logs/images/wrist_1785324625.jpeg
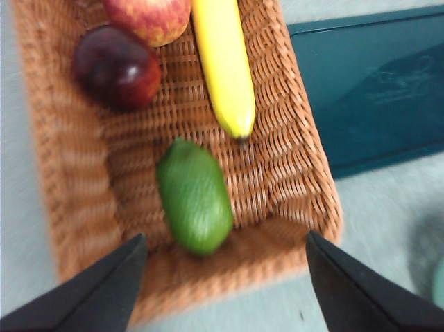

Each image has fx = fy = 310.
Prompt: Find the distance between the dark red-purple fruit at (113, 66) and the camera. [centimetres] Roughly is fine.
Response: 22

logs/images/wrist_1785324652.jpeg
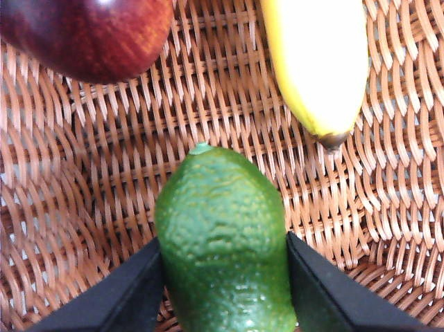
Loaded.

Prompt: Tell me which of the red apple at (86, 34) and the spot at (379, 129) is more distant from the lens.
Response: spot at (379, 129)

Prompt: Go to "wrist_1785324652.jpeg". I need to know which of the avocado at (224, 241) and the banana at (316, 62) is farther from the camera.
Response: banana

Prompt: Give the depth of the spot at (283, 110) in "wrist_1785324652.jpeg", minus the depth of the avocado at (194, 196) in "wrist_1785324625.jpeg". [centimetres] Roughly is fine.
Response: -6

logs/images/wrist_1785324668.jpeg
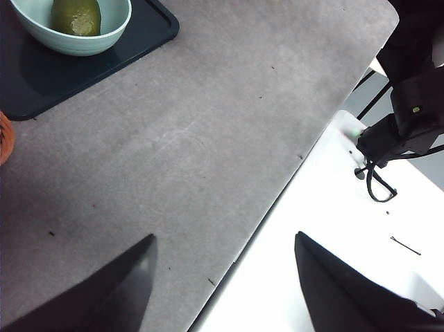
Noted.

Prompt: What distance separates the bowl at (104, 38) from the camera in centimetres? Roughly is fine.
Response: 34

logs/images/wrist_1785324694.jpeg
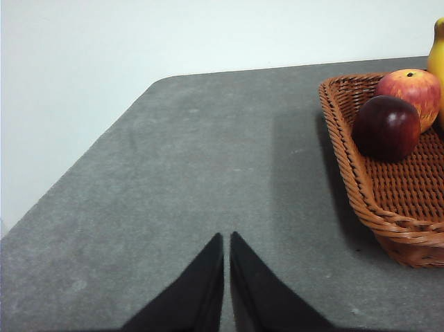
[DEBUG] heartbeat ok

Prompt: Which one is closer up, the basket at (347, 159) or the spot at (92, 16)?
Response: basket at (347, 159)

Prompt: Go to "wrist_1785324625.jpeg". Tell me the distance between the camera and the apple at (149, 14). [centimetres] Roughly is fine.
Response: 23

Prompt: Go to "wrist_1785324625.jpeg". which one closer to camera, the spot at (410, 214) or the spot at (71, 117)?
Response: spot at (71, 117)

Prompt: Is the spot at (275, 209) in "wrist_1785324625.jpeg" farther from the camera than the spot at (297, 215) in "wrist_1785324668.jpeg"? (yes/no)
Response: No

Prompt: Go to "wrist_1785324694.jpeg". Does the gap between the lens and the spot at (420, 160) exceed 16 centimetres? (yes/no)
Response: Yes

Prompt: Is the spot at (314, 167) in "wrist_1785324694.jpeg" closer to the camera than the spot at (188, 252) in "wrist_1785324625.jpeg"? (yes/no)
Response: No

